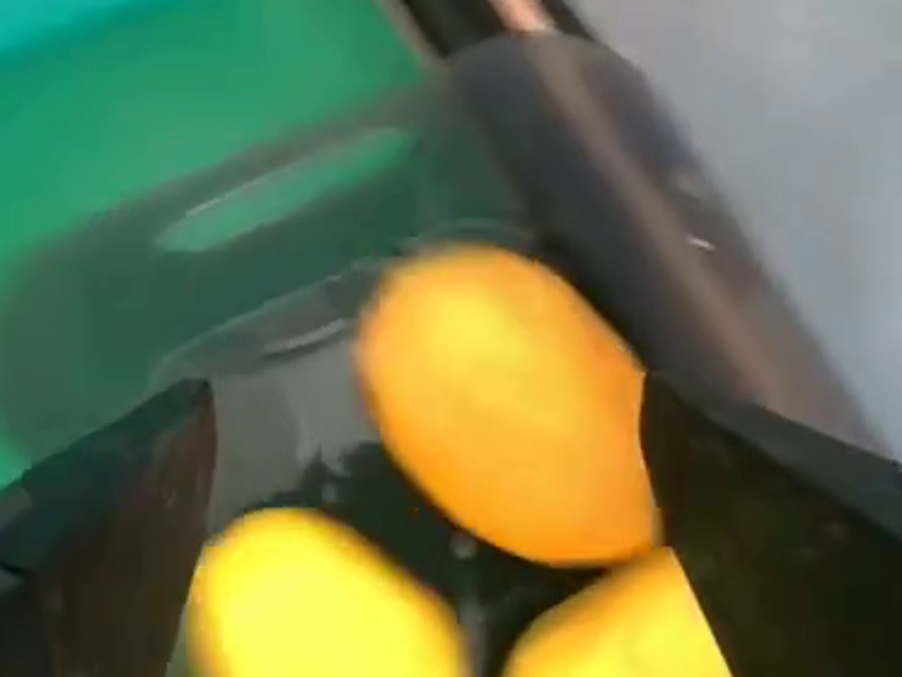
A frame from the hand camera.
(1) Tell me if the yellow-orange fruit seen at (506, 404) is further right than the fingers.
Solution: Yep
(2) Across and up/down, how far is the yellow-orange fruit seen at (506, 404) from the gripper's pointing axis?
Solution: It's 2.8 centimeters to the right and 3.4 centimeters down.
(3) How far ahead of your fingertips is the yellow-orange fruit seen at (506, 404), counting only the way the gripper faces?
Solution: I'd say 6.2 centimeters.
